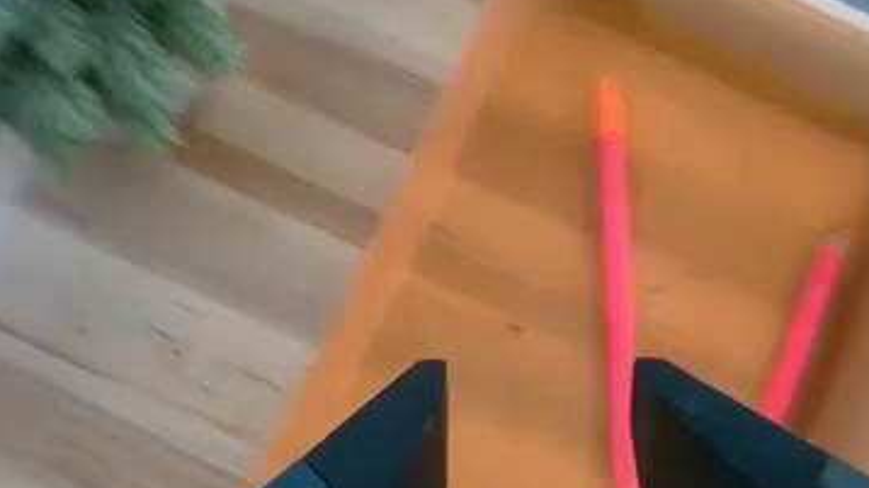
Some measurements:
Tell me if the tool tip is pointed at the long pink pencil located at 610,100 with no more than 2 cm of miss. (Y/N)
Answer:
N
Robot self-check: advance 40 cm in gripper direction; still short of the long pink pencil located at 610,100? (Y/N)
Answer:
N
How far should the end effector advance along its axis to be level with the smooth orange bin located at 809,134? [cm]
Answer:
23.6 cm
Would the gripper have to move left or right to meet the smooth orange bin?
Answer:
right
